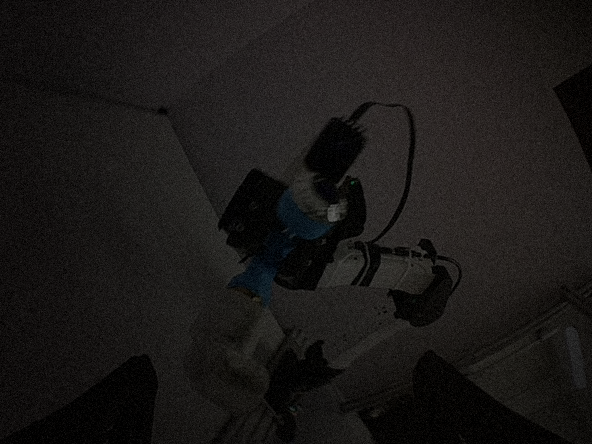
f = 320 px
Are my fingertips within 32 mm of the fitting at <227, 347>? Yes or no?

no

